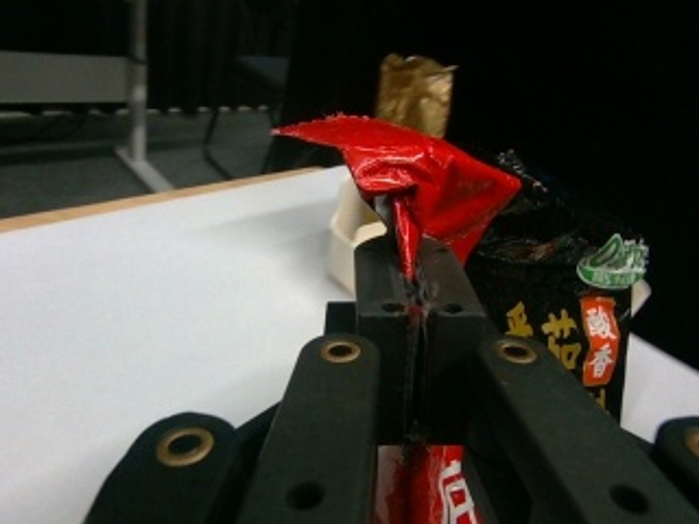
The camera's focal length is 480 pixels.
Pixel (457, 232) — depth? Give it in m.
0.117 m, roughly.
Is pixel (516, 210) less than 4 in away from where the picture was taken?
No.
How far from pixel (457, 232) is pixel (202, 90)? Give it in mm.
Best guess: 2441 mm.
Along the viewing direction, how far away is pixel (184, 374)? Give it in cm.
It's 30.5 cm away.
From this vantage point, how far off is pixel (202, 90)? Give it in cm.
Roughly 229.5 cm.
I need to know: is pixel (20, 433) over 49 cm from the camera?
No.
